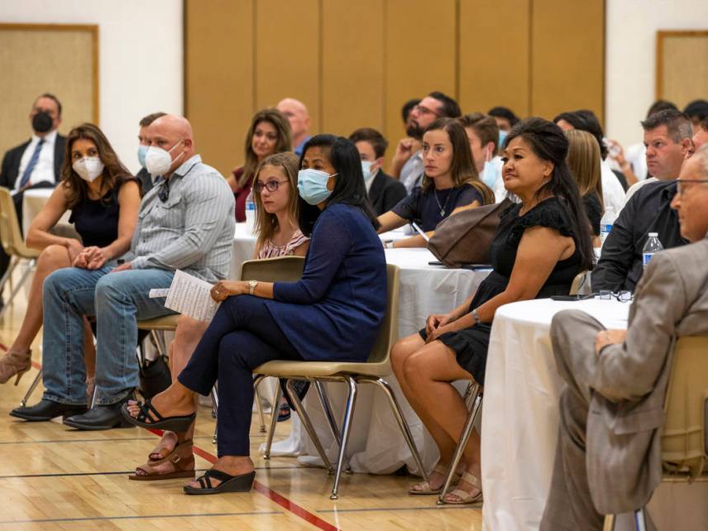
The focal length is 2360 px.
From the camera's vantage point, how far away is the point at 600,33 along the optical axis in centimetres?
2632

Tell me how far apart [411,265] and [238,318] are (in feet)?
3.37

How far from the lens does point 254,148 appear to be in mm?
12909

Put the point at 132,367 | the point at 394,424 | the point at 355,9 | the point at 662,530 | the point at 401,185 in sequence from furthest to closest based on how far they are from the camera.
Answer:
the point at 355,9 → the point at 401,185 → the point at 132,367 → the point at 394,424 → the point at 662,530

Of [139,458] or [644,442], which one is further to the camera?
[139,458]

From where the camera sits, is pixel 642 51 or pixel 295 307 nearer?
pixel 295 307

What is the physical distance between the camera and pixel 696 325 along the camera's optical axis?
4.92 m

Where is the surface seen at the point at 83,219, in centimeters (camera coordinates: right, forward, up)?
(-126, 1106, 21)

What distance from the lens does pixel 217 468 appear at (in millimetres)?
7945

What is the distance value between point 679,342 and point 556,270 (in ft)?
8.06

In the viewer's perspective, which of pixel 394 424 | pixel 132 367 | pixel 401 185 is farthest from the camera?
pixel 401 185

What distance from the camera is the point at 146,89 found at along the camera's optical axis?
84.6 ft

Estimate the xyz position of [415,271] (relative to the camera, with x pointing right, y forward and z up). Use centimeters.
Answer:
(22, 853, -2)

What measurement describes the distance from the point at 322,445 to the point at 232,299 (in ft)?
4.43

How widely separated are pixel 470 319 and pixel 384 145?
23.9 ft

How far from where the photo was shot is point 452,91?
1036 inches

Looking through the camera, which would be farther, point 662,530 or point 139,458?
point 139,458

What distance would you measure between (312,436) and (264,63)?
1761cm

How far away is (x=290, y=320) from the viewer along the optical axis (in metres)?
7.87

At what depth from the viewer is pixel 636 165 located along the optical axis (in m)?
19.9

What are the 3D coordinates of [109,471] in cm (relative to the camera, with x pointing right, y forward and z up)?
(-89, 865, -75)

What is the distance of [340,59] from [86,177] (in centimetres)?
1535

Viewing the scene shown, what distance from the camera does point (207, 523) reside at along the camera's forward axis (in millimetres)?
7206
